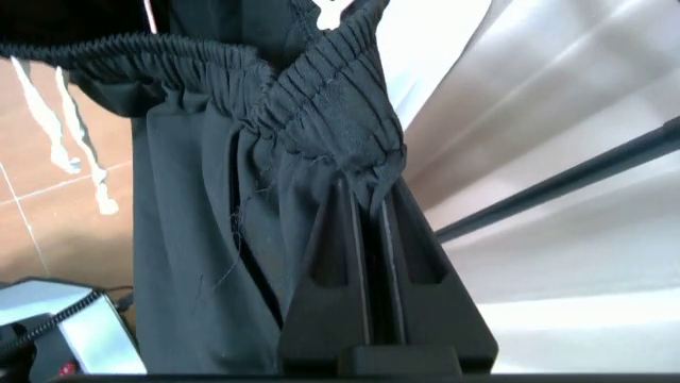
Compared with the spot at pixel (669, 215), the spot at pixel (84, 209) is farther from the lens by 572 mm.
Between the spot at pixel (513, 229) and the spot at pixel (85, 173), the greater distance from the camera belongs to the spot at pixel (85, 173).
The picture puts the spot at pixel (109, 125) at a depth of 1164 mm.
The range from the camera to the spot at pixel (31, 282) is 803 mm.
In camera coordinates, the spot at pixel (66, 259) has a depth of 972 mm.
